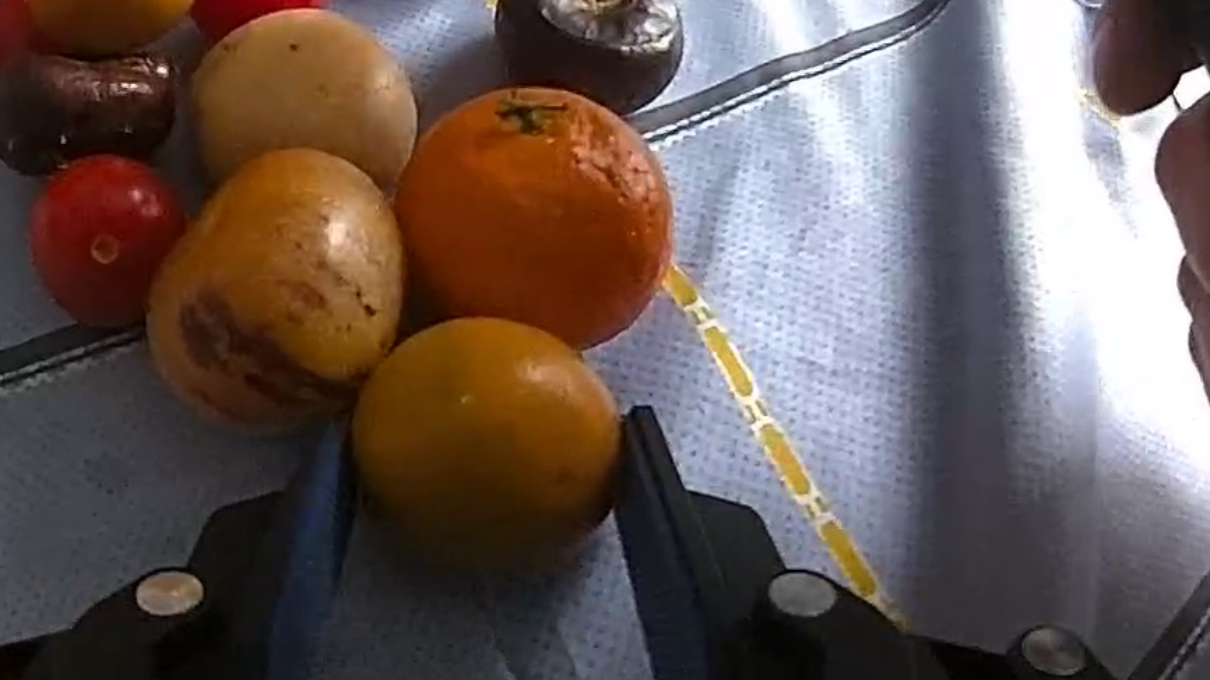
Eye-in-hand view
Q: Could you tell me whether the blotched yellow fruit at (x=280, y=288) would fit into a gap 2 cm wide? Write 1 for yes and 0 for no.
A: 0
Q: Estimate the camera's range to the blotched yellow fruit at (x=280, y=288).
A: Around 11.5 cm.
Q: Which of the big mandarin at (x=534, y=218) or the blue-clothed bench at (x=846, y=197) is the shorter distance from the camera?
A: The nearer one is the big mandarin.
